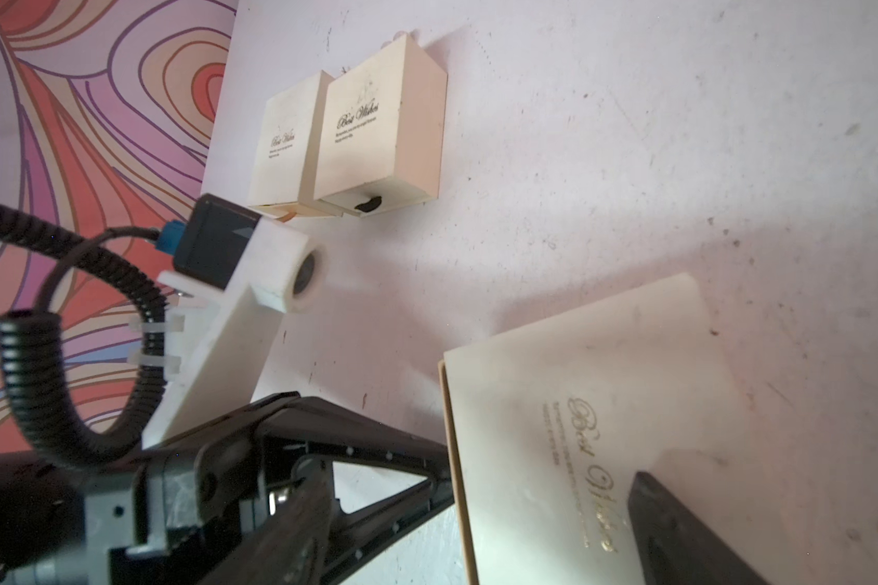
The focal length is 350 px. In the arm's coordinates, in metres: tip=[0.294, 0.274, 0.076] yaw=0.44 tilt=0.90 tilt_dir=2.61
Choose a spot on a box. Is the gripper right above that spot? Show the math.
Box: at (383, 115)
Going straight down, the gripper lands at: (535, 470)
Offset right in the picture ≈ -0.086 m
Offset up in the picture ≈ 0.165 m
Picture right, in the arm's axes = (cos(yaw), sin(yaw)) = (cos(0.44), sin(0.44)) = (0.905, 0.426)
Picture up, in the arm's axes = (-sin(yaw), cos(yaw)) = (-0.426, 0.905)
Move = offset right × picture right + offset up × picture up = -0.086 × (0.905, 0.426) + 0.165 × (-0.426, 0.905) = (-0.148, 0.113) m
Target = tip + move = (0.294, 0.274) + (-0.148, 0.113) = (0.146, 0.387) m
Distance to move = √((-0.148)² + 0.113²) = 0.186 m
Lined up (within 0.02 m)? 0.186 ≥ 0.02, so no
